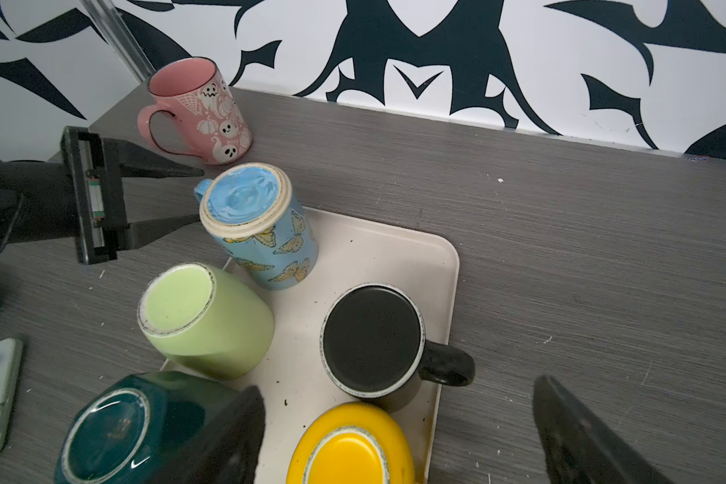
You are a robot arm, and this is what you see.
Would the gripper still be short of the tray at (x=399, y=244) after advancing 0.6 meters in the direction it points?
No
